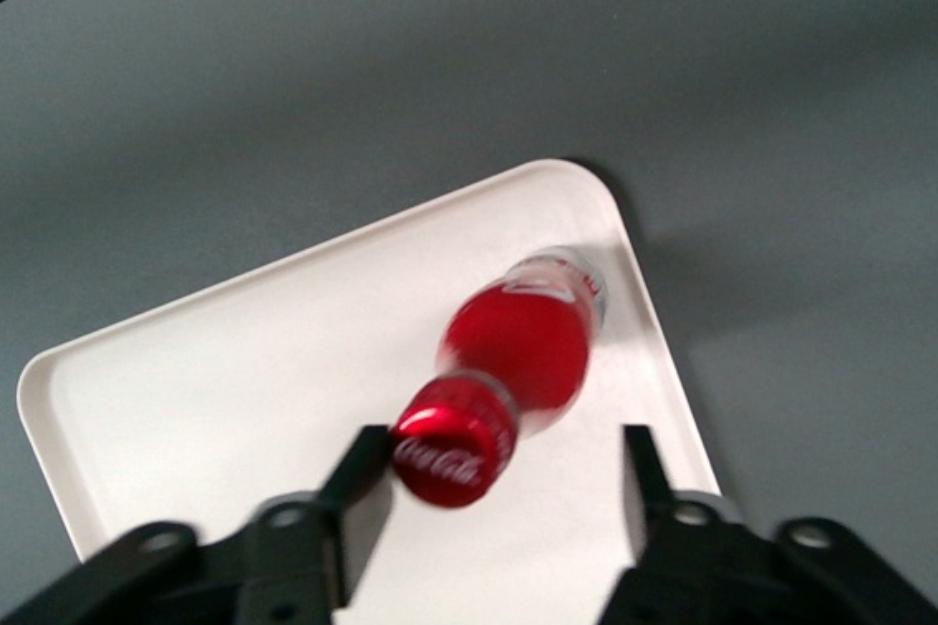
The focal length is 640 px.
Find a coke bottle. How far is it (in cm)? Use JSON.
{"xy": [514, 350], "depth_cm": 18.0}
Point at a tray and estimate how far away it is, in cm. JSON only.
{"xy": [222, 400], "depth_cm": 35.7}
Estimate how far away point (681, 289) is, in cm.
31.3
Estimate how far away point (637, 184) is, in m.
0.311
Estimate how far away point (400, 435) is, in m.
0.140
